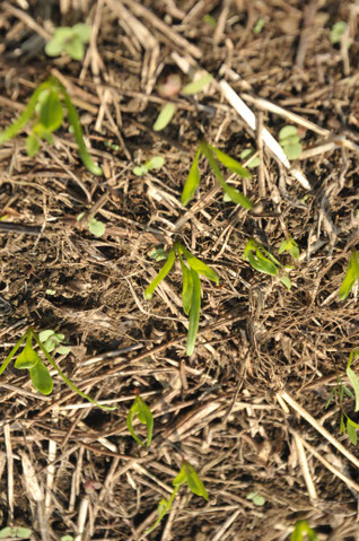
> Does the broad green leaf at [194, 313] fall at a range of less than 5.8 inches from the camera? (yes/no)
No.
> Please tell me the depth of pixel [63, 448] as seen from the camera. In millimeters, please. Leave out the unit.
393
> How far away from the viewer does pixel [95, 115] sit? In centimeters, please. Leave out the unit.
32.7
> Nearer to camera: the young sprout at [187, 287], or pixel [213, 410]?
young sprout at [187, 287]
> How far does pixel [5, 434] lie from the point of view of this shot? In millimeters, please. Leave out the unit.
390
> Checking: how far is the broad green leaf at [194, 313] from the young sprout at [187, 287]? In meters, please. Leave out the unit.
0.012
